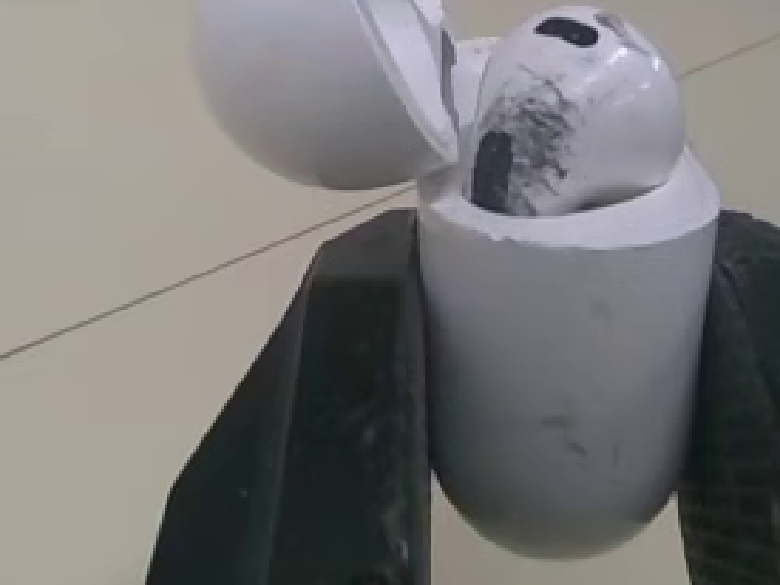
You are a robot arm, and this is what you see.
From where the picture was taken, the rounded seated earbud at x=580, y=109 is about seven centimetres away.
